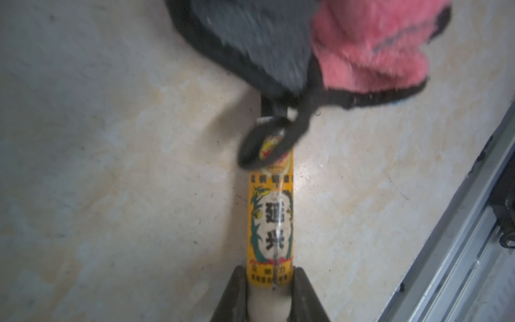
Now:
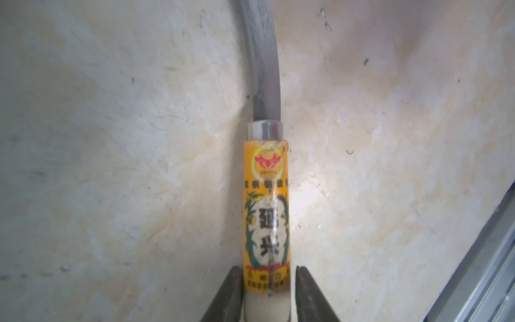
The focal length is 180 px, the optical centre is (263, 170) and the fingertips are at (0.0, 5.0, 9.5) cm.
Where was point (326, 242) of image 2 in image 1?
[296, 210]
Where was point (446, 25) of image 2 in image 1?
out of view
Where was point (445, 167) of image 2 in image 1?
[417, 132]
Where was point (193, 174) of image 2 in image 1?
[137, 133]
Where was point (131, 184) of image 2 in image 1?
[59, 143]
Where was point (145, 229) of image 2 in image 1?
[81, 195]
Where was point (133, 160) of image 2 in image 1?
[60, 115]
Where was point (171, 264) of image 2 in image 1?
[117, 236]
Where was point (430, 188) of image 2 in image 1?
[402, 153]
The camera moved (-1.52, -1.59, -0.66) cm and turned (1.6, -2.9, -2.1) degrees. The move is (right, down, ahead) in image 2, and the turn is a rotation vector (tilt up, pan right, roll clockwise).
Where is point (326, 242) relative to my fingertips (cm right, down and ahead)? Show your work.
In image 1: (296, 210)
Lens distortion: small
Corrected for the turn = (296, 210) rotated by (-1.6, 2.9, 2.1) degrees = (304, 217)
Disparity in y = 217 − 242 = -25 px
Pixels from centre = 217 − 170 = 47 px
Depth = (focal length × move down − pixels from centre × move ahead) / disparity = (180 × (-1.59) − 47 × (-0.66)) / (-25) = (-286.2 − (-31.02)) / (-25) = -255.18 / (-25) = 10.2 cm
Right of the camera ≈ 3.6 cm
Down from the camera ≈ 3.8 cm
Offset = (right, down, depth) − fingertips = (3.6, 3.8, 10.2) − (0.0, 5.0, 9.5) = (3.6, -1.2, 0.7) cm
Between the fingers? maybe
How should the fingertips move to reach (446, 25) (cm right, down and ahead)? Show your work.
In image 1: out of view, so can't triangulate
Depth ≈ 12.2 cm
Right of the camera ≈ 12.4 cm
Down from the camera ≈ -9.3 cm
Offset = (right, down, depth) − fingertips = (12.4, -9.3, 12.2) − (0.0, 5.0, 9.5) = (12.4, -14.3, 2.7) cm
Between the fingers? no
